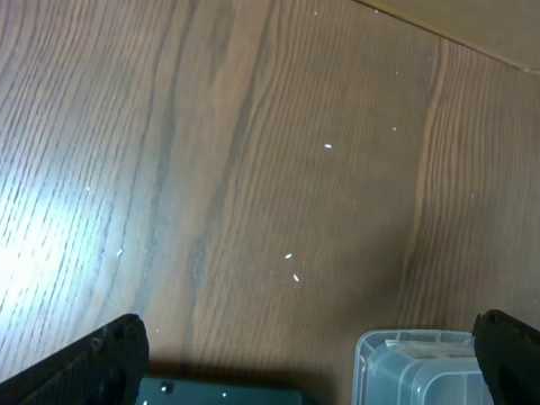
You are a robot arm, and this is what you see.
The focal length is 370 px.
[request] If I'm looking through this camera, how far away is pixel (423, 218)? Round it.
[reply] Somewhere near 36 centimeters.
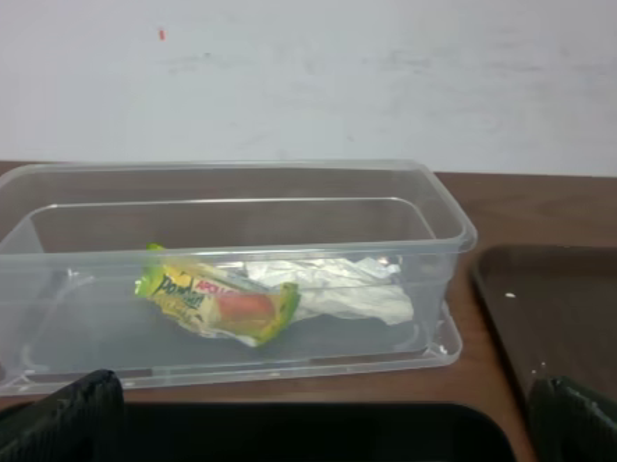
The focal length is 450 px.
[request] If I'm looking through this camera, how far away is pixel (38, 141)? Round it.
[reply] Somewhere near 63 centimeters.
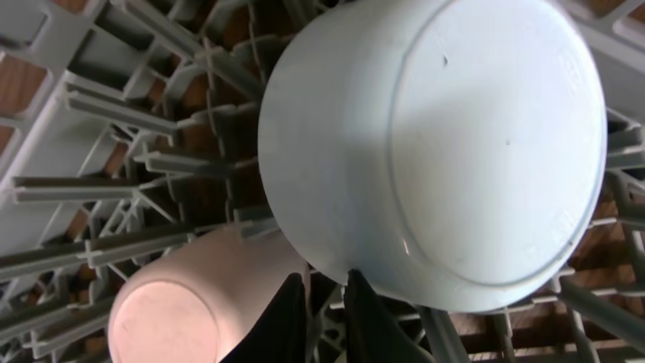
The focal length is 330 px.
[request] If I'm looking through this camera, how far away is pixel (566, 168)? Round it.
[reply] Somewhere near 8 centimeters.
